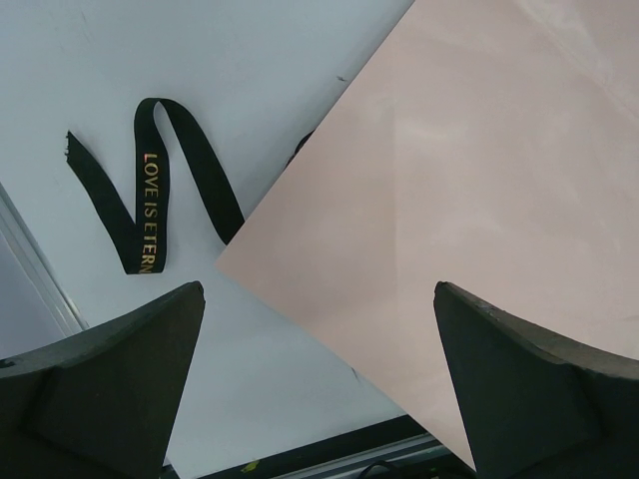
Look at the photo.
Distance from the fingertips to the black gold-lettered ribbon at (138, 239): 20.7 cm.
